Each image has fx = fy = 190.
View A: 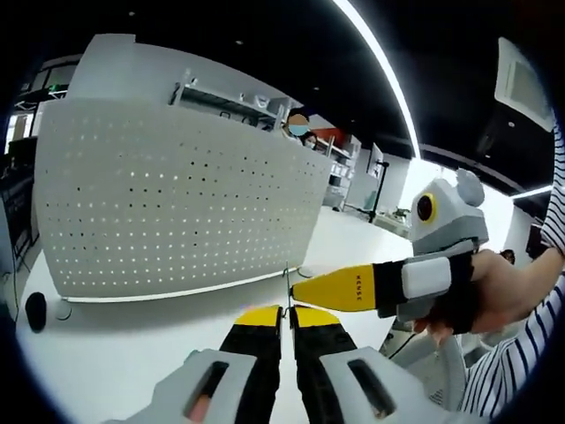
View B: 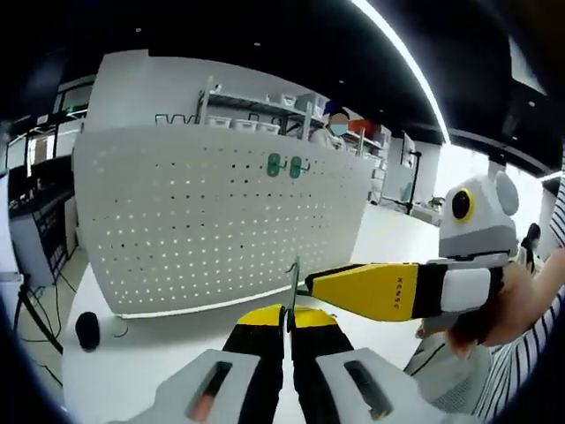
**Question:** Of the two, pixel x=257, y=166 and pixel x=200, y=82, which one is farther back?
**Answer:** pixel x=200, y=82

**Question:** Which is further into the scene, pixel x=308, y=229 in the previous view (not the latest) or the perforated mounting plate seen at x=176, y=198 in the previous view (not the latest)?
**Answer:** pixel x=308, y=229 in the previous view (not the latest)

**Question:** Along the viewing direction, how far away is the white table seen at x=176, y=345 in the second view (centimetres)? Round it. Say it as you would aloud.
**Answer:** twenty-five centimetres

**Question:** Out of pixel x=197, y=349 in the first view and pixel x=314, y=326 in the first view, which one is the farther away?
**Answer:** pixel x=197, y=349 in the first view

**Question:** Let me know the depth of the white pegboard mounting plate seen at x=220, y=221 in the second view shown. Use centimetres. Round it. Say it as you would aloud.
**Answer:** thirty-two centimetres

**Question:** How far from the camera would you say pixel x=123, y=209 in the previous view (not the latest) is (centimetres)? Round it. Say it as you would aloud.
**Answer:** twenty-two centimetres

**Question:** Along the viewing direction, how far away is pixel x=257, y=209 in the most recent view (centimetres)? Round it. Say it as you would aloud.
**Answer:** thirty-six centimetres

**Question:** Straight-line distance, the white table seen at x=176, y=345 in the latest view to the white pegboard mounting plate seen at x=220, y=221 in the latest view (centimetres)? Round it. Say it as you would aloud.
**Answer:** twenty-six centimetres

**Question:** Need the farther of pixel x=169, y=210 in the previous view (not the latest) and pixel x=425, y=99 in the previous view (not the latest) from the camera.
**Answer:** pixel x=425, y=99 in the previous view (not the latest)

